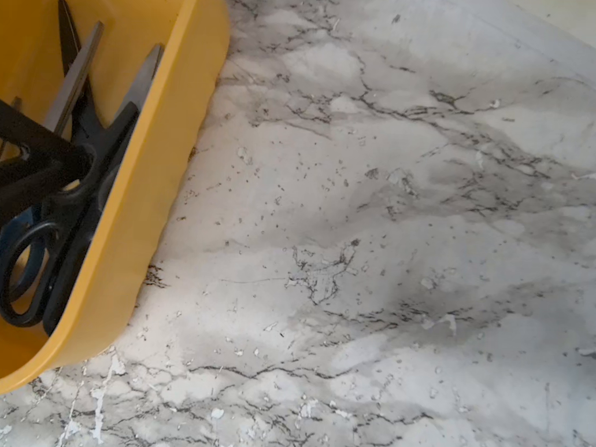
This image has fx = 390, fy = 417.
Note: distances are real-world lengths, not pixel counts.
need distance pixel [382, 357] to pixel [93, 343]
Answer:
13.9 centimetres.
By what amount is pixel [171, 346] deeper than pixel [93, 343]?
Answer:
3.3 centimetres.
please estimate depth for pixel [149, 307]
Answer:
20.8 centimetres.
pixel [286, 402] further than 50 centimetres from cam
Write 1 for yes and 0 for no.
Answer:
0
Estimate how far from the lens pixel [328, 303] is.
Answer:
19.9 centimetres.
